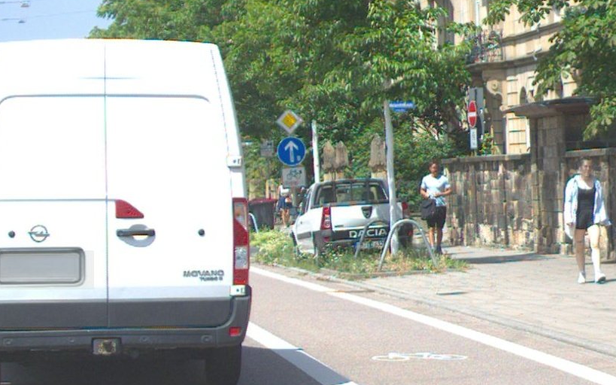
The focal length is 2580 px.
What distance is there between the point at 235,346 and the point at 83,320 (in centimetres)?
144

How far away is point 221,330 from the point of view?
17542 mm

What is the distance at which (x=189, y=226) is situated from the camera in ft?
57.6

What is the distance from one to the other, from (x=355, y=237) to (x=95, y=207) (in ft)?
84.4

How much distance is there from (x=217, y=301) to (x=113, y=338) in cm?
75

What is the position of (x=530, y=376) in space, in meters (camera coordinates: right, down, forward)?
(1.63, 1.33, 18.74)

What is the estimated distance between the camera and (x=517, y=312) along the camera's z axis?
87.9 ft

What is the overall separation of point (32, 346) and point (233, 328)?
145 cm

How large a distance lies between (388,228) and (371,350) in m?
23.1

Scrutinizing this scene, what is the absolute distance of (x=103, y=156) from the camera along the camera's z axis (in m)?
17.5

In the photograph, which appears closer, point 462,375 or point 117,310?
point 117,310

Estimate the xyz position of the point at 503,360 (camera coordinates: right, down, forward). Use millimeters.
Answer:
(1532, 1305, 20123)

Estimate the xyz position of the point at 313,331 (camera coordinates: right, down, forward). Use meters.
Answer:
(0.05, 1.27, 23.80)

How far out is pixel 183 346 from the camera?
1844 centimetres

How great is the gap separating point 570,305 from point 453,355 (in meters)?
6.37

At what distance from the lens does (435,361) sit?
65.4ft

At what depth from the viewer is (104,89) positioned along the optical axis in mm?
17563

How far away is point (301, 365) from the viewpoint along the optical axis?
19836 mm

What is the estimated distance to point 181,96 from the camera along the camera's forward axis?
1763 cm
